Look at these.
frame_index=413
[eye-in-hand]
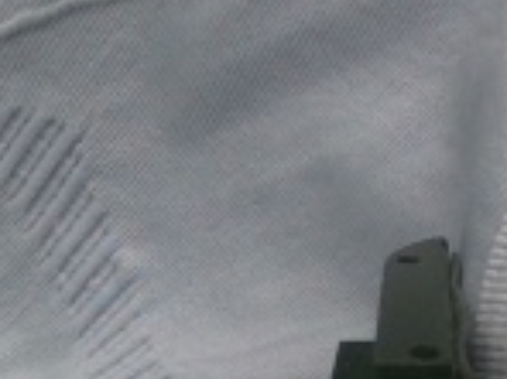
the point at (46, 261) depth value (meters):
0.15
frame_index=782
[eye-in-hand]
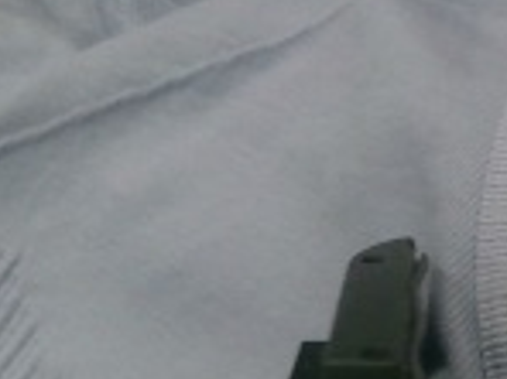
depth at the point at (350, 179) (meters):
0.14
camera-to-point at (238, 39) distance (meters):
0.18
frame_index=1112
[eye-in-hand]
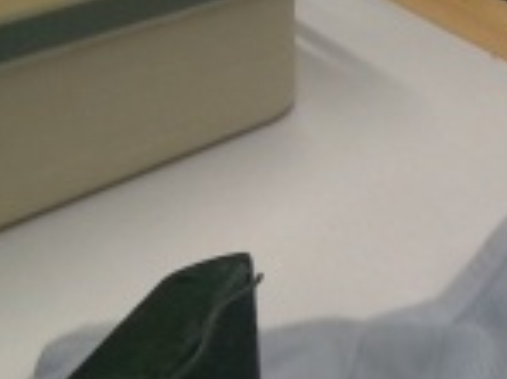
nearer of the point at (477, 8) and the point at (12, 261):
point at (12, 261)
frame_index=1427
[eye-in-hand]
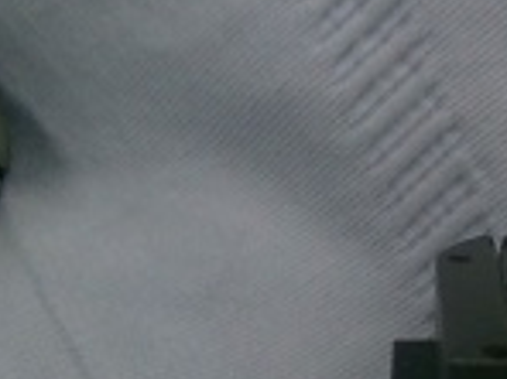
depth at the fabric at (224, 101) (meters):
0.10
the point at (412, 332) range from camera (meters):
0.09
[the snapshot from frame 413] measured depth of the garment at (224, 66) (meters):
0.14
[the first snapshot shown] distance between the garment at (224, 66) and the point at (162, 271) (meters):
0.04
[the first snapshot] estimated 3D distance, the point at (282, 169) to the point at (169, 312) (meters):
0.03
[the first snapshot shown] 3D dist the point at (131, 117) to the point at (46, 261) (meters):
0.03
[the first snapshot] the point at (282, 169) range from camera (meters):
0.14
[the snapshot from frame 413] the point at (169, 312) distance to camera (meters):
0.14
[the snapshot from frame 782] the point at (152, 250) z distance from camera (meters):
0.16
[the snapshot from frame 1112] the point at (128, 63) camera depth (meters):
0.32
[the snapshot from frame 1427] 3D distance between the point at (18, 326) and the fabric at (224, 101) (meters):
0.04
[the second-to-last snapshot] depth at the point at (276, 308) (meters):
0.29
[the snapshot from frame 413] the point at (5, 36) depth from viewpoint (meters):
0.15
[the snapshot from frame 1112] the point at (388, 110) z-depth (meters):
0.39
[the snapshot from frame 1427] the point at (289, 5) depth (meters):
0.10
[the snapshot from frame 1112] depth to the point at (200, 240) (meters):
0.32
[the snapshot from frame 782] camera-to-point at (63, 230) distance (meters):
0.17
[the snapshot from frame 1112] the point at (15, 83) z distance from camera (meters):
0.30
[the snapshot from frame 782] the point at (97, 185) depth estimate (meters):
0.18
